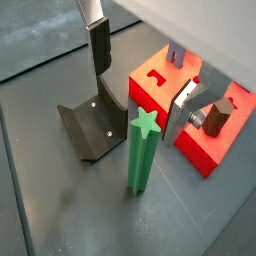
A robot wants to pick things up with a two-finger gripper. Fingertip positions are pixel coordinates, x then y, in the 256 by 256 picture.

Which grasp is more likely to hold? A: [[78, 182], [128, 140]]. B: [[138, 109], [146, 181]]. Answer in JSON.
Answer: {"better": "B", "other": "finger_hits_object"}

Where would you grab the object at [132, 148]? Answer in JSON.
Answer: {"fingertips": [[121, 136], [164, 147]]}

